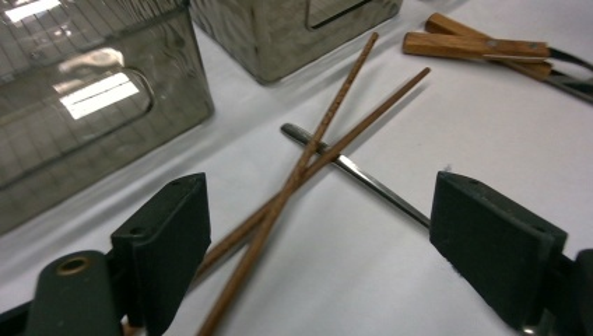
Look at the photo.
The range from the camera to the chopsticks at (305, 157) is 183 mm.
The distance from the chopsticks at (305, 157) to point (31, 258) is 152 mm.
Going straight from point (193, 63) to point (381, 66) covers 141 mm.
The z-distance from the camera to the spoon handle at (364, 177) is 181 mm.
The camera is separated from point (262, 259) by 156 mm.
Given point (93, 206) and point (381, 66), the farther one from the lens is point (381, 66).
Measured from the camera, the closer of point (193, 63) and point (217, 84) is point (193, 63).
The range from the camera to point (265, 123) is 201 mm.
